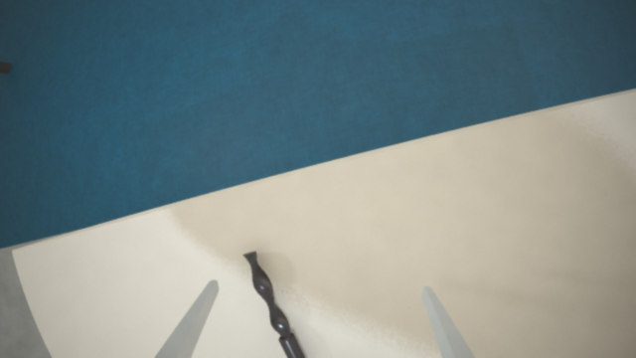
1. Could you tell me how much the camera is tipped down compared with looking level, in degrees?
Around 81°
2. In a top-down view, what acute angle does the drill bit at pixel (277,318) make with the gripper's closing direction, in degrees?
Around 68°
